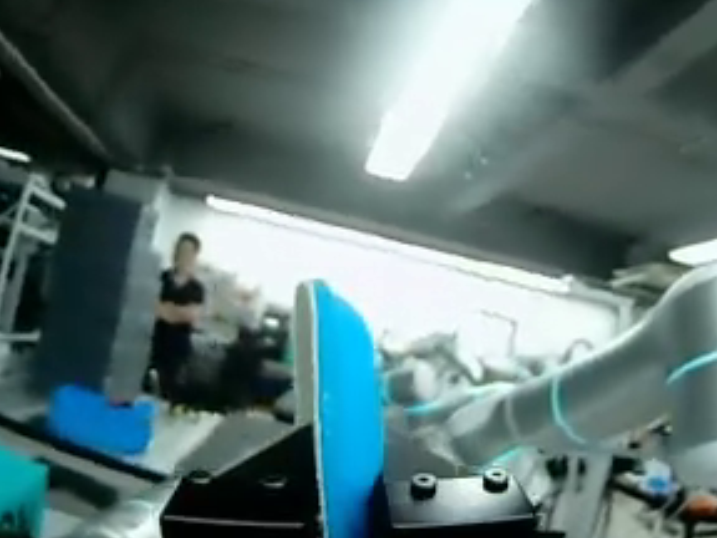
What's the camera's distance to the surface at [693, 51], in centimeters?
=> 180.8 centimeters.
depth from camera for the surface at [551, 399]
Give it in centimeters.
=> 45.8 centimeters.
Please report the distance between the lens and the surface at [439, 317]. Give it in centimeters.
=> 474.3 centimeters.
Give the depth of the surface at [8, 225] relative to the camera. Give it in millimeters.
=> 3423 millimeters.
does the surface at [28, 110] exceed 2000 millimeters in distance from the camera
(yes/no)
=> Yes.
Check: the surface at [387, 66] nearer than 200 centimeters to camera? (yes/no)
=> No.
